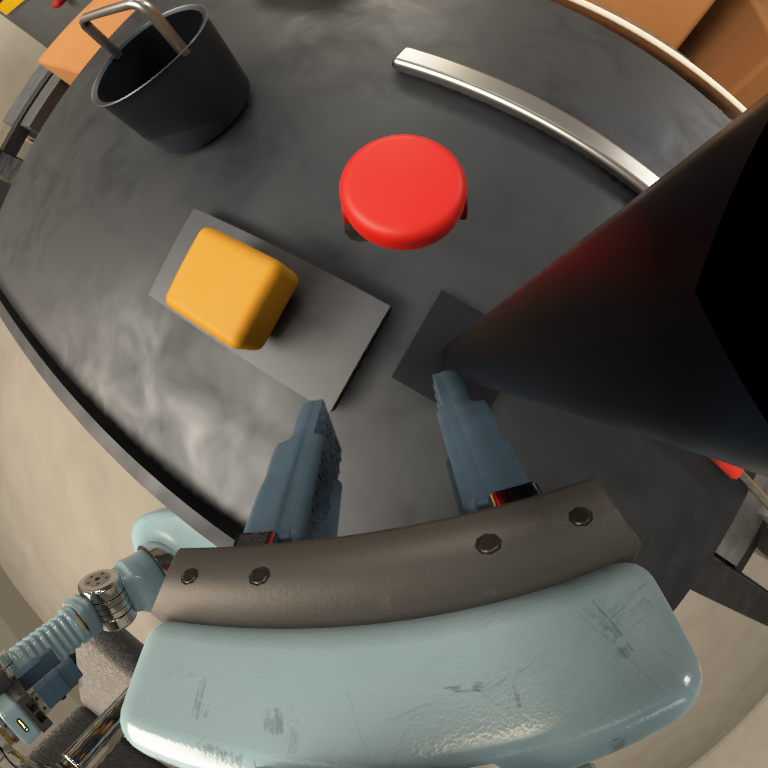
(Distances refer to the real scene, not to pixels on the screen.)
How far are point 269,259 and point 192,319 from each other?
5.2 centimetres

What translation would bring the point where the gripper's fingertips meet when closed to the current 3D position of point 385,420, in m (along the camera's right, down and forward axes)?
(0.001, 0.009, 0.063)

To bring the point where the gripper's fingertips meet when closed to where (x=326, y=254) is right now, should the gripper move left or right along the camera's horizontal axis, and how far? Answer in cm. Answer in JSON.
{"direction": "left", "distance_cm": 3.7}

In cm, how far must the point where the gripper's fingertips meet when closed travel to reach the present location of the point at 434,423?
6.8

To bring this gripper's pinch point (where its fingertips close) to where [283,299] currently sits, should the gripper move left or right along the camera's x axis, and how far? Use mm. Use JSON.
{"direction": "left", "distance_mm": 55}

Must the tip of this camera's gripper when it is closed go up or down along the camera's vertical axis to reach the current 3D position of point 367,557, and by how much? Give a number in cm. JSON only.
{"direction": "down", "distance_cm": 1.8}

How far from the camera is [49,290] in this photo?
9.54 inches

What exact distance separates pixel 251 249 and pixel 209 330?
4.6cm

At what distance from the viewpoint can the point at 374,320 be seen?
199mm

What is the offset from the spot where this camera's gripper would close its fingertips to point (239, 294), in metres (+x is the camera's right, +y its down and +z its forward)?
(-0.071, -0.057, 0.009)

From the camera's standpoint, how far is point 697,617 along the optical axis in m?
1.028

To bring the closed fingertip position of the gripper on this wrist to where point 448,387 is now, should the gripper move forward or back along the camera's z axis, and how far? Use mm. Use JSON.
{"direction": "back", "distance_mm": 23}

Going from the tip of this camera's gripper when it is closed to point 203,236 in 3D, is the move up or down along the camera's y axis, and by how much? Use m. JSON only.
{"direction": "up", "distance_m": 0.092}

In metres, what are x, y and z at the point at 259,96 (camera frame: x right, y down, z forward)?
(-0.102, -0.236, 0.213)

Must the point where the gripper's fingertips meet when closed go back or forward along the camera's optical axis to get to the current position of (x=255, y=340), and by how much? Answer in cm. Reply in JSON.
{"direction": "forward", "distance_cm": 2.6}

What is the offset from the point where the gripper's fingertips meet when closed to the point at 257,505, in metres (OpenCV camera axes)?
(-0.036, 0.022, -0.060)

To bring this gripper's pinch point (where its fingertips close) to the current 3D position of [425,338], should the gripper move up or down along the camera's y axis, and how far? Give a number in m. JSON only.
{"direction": "up", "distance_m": 0.040}

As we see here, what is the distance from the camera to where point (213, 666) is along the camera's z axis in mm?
41

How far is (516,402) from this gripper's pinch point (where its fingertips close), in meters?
0.098

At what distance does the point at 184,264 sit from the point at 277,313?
2.37 inches
